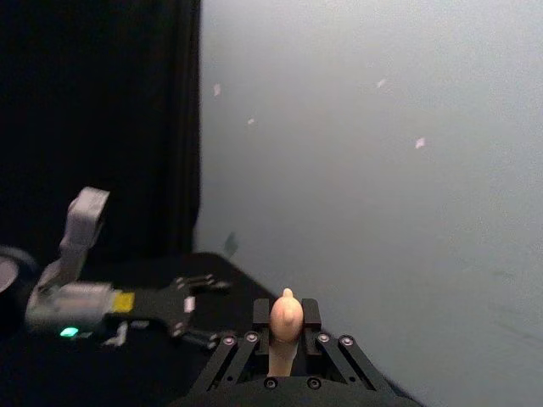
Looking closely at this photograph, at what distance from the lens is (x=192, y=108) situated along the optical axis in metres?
0.993

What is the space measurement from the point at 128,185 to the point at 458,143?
2.849 feet

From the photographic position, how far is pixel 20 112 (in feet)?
2.688

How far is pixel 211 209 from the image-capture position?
0.979m

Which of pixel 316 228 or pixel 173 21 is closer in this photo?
pixel 316 228

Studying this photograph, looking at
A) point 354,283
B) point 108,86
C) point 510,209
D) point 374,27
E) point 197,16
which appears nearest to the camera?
point 510,209

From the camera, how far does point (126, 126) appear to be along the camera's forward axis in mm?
952

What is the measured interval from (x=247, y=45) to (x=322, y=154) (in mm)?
369

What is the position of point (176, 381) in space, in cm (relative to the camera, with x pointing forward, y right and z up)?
(46.6, -13.2, -25.0)

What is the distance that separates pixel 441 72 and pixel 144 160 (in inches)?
32.48

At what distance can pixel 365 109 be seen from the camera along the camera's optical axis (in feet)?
1.737

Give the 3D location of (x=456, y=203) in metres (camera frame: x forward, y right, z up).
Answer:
(0.425, 0.238, 0.000)

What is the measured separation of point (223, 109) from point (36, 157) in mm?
497

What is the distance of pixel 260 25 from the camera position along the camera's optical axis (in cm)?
74.4

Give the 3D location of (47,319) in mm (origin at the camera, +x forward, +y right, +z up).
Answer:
(353, -237, -123)

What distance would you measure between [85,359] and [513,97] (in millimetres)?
658

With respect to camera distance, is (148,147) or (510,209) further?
(148,147)

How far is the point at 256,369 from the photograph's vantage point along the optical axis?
0.431ft

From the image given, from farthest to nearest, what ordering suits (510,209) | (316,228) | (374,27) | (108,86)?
(108,86), (316,228), (374,27), (510,209)

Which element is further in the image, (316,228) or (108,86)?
(108,86)

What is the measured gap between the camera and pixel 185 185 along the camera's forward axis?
101.7cm

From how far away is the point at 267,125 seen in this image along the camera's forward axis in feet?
2.432

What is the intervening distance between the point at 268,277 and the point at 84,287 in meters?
0.448
